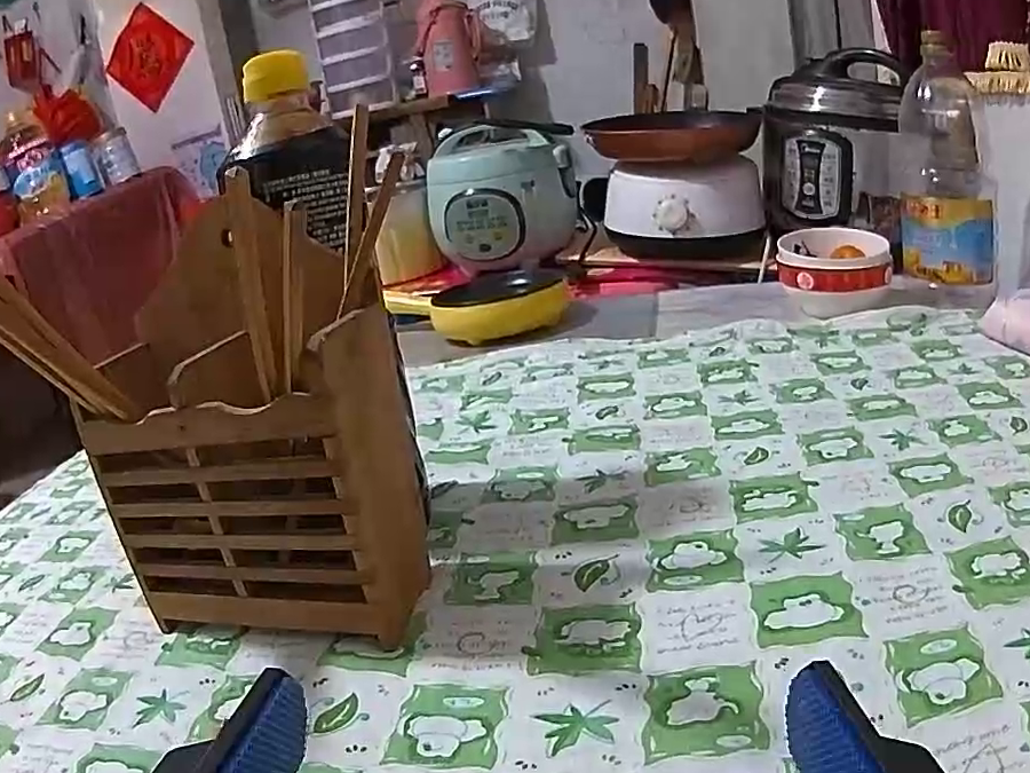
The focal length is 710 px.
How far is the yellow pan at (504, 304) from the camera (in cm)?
75.1
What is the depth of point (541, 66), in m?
2.15
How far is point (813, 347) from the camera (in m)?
0.55
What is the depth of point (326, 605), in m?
0.29
